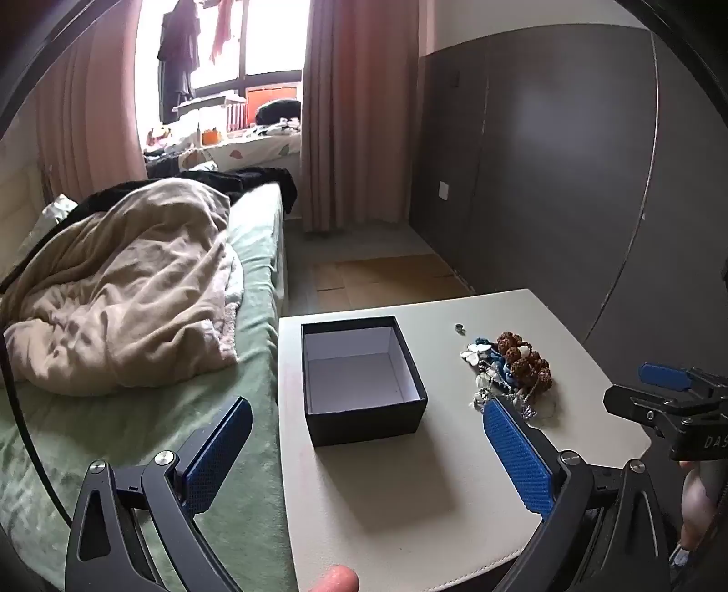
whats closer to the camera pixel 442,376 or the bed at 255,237 Pixel 442,376
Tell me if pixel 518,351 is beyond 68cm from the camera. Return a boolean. False
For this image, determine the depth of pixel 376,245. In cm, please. 154.1cm
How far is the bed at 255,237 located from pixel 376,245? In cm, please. 99.3cm
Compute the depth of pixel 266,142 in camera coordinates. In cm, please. 130.1cm
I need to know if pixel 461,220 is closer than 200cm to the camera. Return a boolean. True
